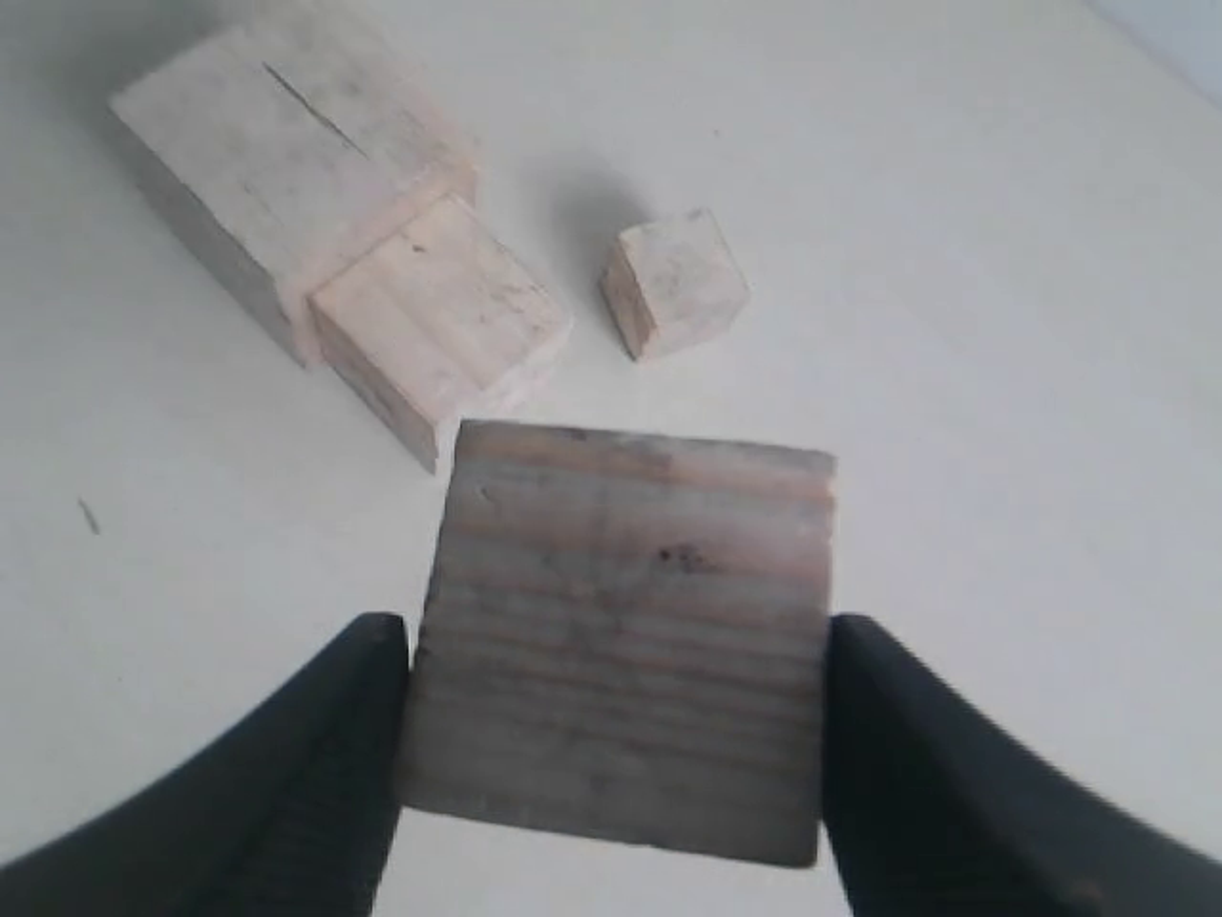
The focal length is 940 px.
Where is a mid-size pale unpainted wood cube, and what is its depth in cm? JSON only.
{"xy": [287, 144], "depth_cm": 28.8}
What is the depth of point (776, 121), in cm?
41.6
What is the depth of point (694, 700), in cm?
11.5
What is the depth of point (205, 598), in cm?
31.8
